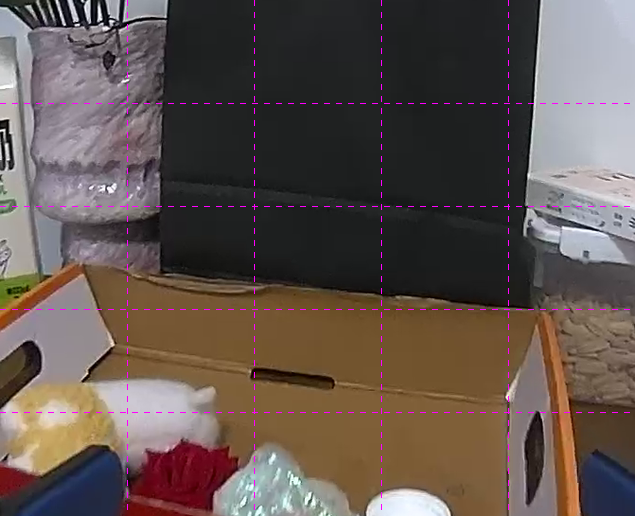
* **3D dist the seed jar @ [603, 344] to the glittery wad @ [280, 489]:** 260 millimeters
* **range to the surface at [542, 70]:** 495 millimeters
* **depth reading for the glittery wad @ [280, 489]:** 279 millimeters
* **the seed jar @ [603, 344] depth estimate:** 436 millimeters
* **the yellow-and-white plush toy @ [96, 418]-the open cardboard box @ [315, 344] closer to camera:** The yellow-and-white plush toy
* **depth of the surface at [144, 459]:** 348 millimeters
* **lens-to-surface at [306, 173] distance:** 459 millimeters
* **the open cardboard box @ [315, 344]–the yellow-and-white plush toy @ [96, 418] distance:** 172 millimeters
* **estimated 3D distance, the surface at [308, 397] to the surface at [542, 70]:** 292 millimeters
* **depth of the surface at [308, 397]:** 461 millimeters
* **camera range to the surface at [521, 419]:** 392 millimeters
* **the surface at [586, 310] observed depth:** 439 millimeters
